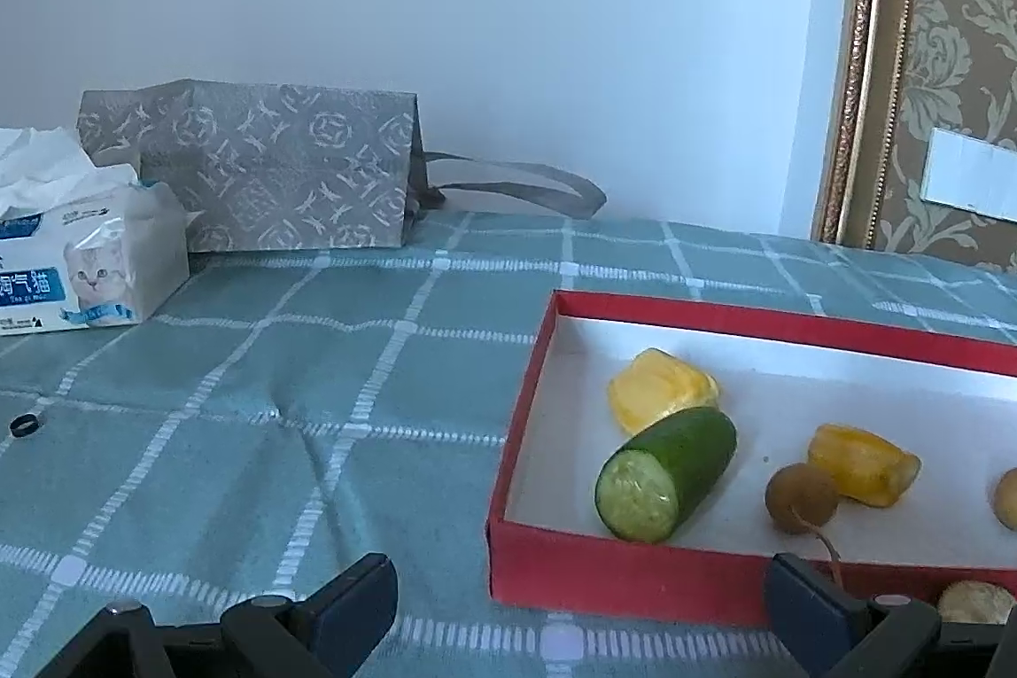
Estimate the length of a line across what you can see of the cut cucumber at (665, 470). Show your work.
Real size ≈ 3.2 cm
Opposite edges: (633, 438), (698, 504)
Apparent size = √((698 - 633)² + (504 - 438)²) = 93 px
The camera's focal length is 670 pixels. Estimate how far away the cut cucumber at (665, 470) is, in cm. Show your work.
Distance = focal length × real size / apparent size = 670 × 3.2 / 93 = 23.1 cm
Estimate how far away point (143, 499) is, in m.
0.215
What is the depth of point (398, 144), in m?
0.445
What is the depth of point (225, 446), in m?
0.251
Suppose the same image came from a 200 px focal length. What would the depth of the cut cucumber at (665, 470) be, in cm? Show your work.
Distance = focal length × real size / apparent size = 200 × 3.2 / 93 = 6.9 cm
